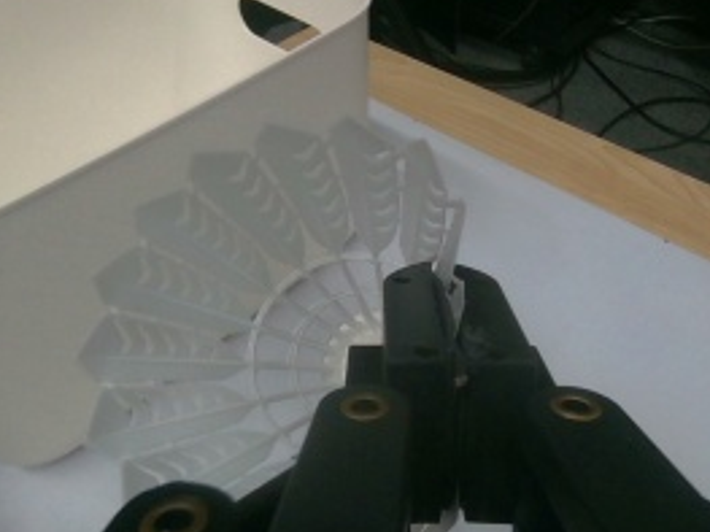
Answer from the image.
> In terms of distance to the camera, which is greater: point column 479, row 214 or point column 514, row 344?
point column 479, row 214
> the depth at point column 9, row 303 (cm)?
20.6 centimetres
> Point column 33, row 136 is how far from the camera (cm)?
36.3 centimetres
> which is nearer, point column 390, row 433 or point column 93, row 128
point column 390, row 433
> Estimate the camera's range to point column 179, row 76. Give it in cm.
41.1 centimetres
